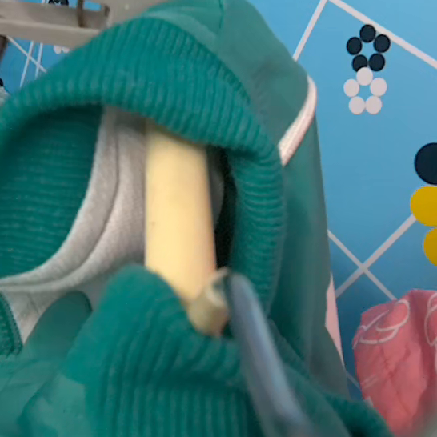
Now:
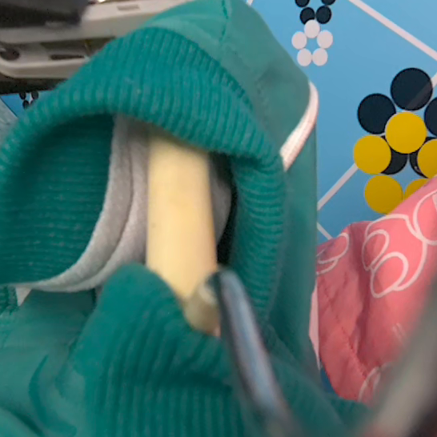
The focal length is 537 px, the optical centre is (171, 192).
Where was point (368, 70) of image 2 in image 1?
[426, 118]
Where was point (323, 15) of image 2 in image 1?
[376, 63]
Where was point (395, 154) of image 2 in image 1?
out of view
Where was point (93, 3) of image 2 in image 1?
moved
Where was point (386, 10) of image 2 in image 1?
out of view
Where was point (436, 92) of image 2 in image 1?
out of view
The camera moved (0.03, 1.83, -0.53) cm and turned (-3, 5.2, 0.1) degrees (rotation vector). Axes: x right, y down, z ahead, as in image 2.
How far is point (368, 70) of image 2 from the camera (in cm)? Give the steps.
Same point in image 1: (426, 118)
Lens distortion: small, but non-square pixels can throw off triangulation
Depth by eye ~ 47.4 cm
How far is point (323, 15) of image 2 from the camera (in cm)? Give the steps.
Same point in image 1: (376, 63)
Lens distortion: small, but non-square pixels can throw off triangulation
Depth by eye ~ 48.5 cm
